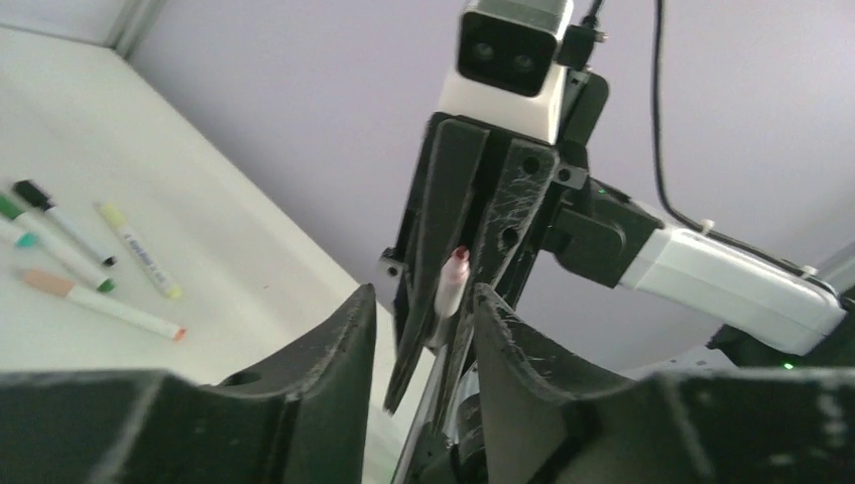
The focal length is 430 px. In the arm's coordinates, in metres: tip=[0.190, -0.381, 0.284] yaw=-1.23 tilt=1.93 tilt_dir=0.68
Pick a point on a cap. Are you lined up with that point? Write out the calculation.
Cap: pixel (27, 191)
Going straight down, the gripper lands: below the picture
Offset right in the picture: about -0.248 m
Offset up in the picture: about 0.239 m
Picture right, in the arm's axes = (cos(yaw), sin(yaw)) = (cos(-1.23), sin(-1.23)) = (0.334, -0.942)
Picture up, in the arm's axes = (-sin(yaw), cos(yaw)) = (0.942, 0.334)
Move = offset right * picture right + offset up * picture up = -0.248 * (0.334, -0.942) + 0.239 * (0.942, 0.334) = (0.142, 0.313) m
New position = tip + move = (0.190, -0.381) + (0.142, 0.313) = (0.332, -0.068) m
Length of the move = sqrt(0.142^2 + 0.313^2) = 0.344 m
Lined up (within 0.02 m)? 0.344 >= 0.02, so no
